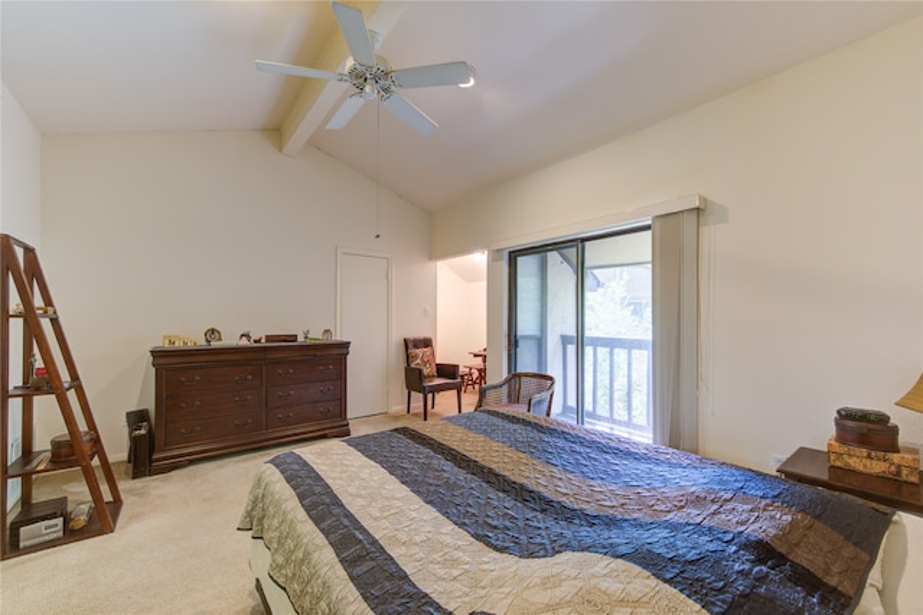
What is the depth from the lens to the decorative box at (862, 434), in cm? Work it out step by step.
Edges: (834, 431), (898, 438)
Actual size across the view ≈ 29.8 cm
Size in the image = √((898 − 834)² + (438 − 431)²) = 64 px
Focal length ≈ 380 px
Distance from the camera = focal length × actual size / size in the image = 380 × 29.8 / 64 = 176.9 cm
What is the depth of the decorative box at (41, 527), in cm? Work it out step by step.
Edges: (8, 530), (67, 517)
Actual size across the view ≈ 33.5 cm
Size in the image = √((67 − 8)² + (530 − 517)²) = 60 px
Distance from the camera = focal length × actual size / size in the image = 380 × 33.5 / 60 = 212.2 cm
